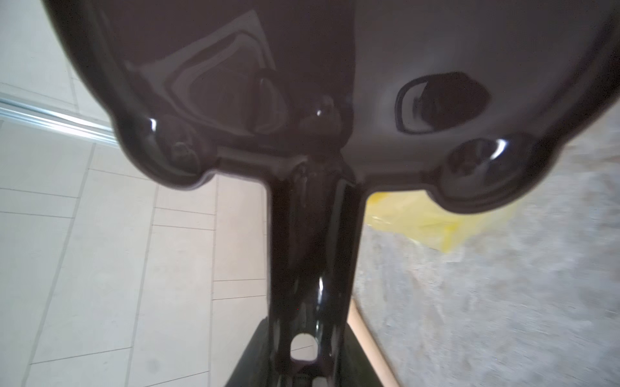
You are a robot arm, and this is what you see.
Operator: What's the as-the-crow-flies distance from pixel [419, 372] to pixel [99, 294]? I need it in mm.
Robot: Roughly 578 mm.
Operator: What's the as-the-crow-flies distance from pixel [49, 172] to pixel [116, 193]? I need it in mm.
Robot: Roughly 103 mm.
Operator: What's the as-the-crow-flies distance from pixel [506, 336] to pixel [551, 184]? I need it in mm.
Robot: Roughly 201 mm.
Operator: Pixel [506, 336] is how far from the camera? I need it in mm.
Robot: Close to 300 mm.
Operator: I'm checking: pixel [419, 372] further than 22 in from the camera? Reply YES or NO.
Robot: NO
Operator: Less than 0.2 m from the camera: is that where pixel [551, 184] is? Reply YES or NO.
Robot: NO
